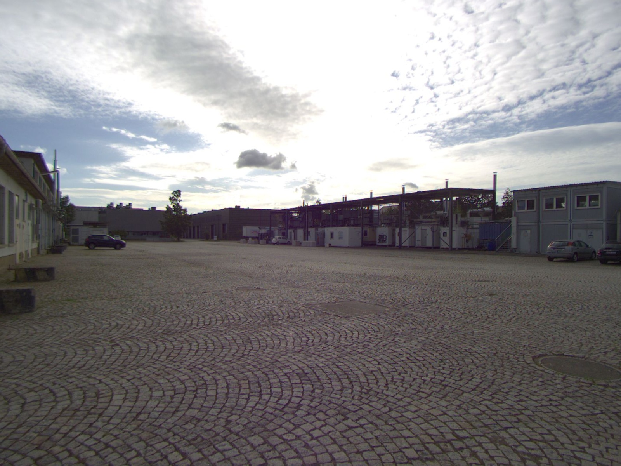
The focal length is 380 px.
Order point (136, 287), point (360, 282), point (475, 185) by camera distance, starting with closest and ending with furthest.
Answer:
point (136, 287) → point (360, 282) → point (475, 185)

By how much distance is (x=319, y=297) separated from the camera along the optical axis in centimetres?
859

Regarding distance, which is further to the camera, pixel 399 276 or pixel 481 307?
pixel 399 276

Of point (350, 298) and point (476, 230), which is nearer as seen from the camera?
point (350, 298)

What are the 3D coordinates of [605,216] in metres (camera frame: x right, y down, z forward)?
(23.73, -1.27, 32.26)

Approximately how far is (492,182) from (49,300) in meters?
51.0

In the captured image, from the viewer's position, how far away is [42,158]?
30.2 m

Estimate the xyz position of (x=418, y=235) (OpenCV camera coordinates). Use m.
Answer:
(14.08, 0.26, 50.98)

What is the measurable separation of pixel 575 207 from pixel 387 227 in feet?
83.1

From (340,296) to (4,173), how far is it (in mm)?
15135

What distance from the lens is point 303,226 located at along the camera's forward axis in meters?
75.9

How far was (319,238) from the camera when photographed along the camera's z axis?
202ft

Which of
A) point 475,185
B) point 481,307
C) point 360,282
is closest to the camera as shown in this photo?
point 481,307

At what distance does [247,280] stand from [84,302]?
5.37 metres

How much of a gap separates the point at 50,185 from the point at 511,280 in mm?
52033

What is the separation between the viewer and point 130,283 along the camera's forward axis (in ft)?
34.8

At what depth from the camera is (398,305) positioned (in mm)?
7846

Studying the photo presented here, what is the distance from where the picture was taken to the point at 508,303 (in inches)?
330

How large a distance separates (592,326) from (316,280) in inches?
274

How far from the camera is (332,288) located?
10152 mm

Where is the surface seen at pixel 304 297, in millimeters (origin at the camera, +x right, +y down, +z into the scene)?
(-147, 1425, 8831)

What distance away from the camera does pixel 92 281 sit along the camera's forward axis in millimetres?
10676

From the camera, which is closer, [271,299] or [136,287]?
[271,299]
